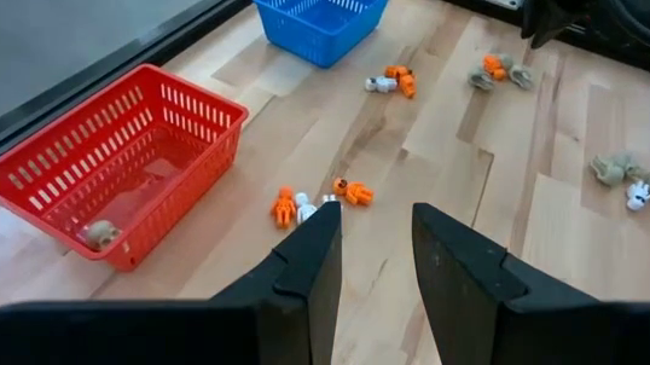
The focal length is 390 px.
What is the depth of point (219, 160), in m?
0.314
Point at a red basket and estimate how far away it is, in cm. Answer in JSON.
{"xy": [25, 177], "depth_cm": 27.5}
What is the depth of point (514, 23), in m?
0.576
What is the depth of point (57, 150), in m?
0.290
